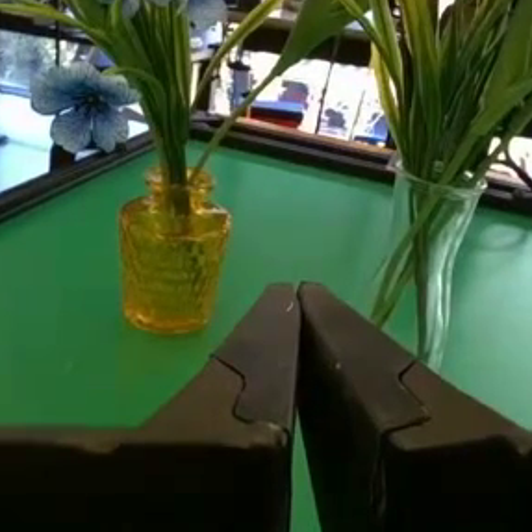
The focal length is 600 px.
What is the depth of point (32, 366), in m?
0.358
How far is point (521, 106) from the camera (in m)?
0.260
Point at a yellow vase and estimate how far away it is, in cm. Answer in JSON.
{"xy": [173, 225], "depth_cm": 36.6}
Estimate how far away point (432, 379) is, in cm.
7.0
